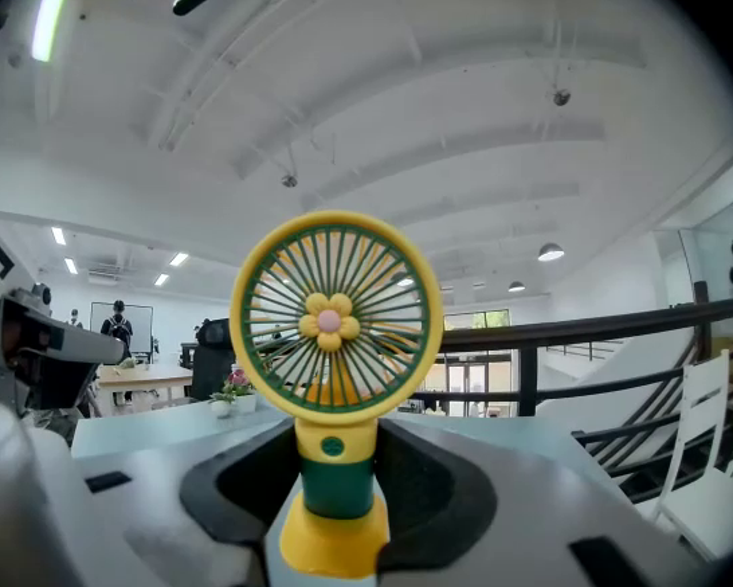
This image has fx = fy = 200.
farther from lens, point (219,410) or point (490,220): point (490,220)
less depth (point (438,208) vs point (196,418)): point (196,418)
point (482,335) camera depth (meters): 0.6
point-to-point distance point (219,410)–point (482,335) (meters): 0.9
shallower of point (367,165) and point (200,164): point (200,164)
